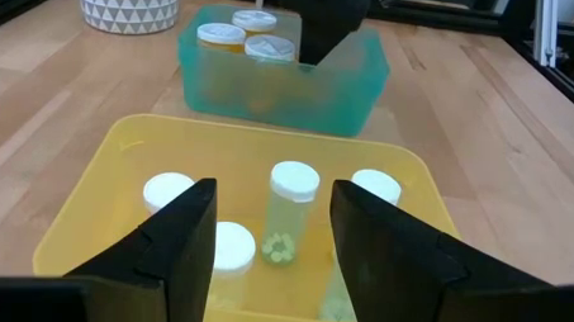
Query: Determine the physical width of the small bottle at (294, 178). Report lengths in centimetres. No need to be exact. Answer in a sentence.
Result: From the image, the width of the small bottle at (294, 178) is estimated at 2cm.
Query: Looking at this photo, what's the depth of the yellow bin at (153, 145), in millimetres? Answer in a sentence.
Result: Relative to the camera, the yellow bin at (153, 145) sits at a depth of 263mm.
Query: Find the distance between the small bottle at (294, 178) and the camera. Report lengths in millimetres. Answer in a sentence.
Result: The distance between the lens and the small bottle at (294, 178) is 226mm.
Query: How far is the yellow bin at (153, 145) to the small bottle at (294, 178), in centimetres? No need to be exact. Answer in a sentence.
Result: The direct distance between the yellow bin at (153, 145) and the small bottle at (294, 178) works out to 9cm.
